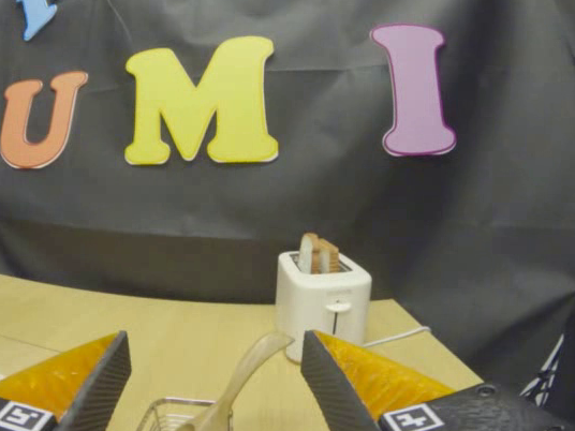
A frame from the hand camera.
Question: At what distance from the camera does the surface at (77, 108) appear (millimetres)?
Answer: The depth is 807 millimetres.

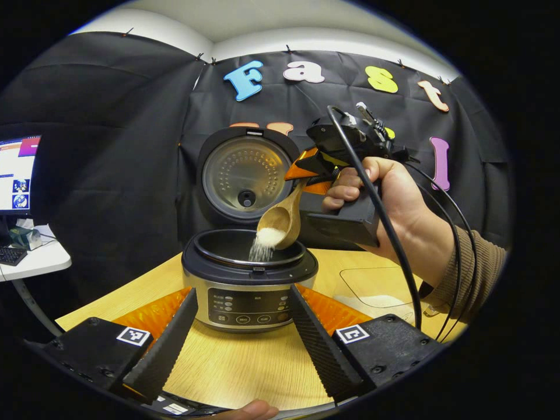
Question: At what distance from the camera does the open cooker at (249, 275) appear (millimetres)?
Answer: The depth is 204 millimetres.

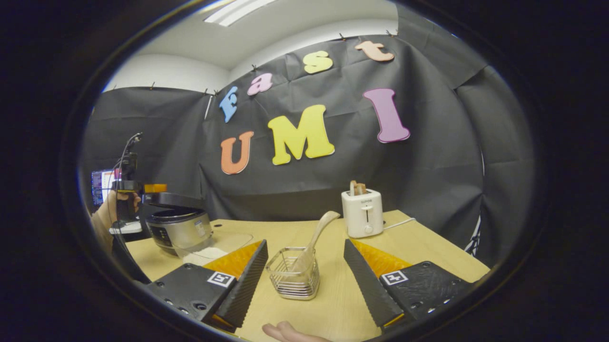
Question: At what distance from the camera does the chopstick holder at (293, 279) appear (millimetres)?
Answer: The depth is 203 millimetres.

